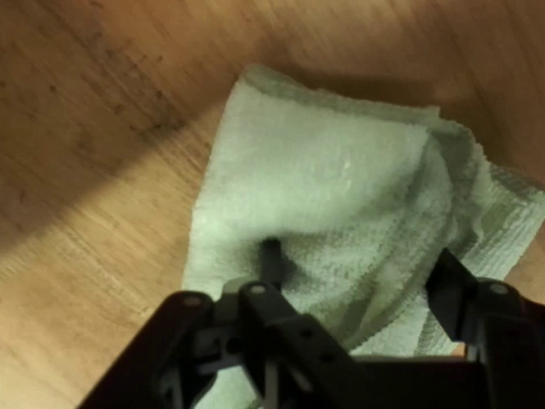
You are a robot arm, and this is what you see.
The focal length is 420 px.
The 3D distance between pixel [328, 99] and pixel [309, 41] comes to 2.3cm.
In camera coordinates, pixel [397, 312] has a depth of 15.3cm.
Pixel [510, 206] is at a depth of 14.7cm.
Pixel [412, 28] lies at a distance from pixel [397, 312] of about 10.2cm.
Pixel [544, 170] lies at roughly 16.2cm from the camera.
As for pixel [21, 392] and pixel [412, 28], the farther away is pixel [21, 392].
